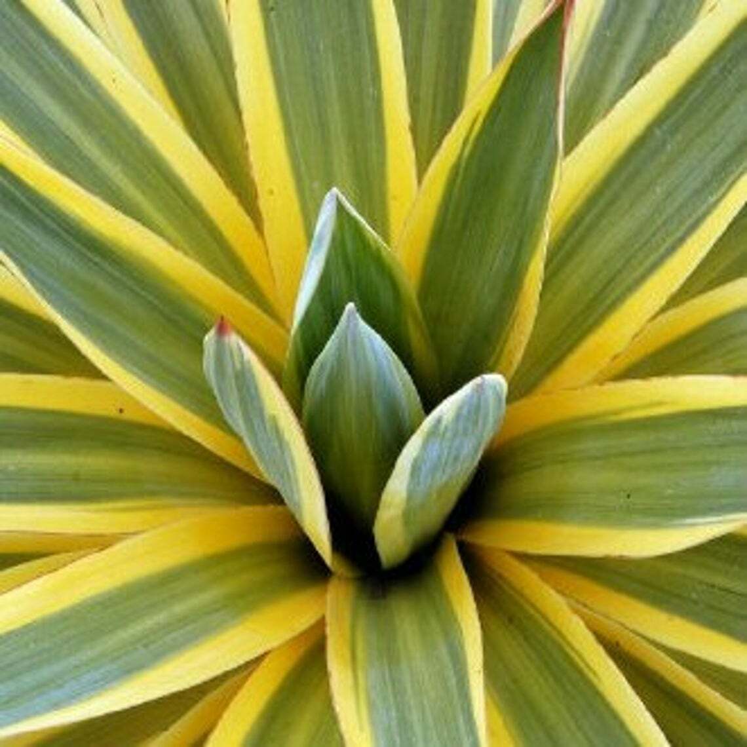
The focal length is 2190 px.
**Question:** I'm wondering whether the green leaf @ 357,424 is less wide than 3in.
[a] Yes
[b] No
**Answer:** a

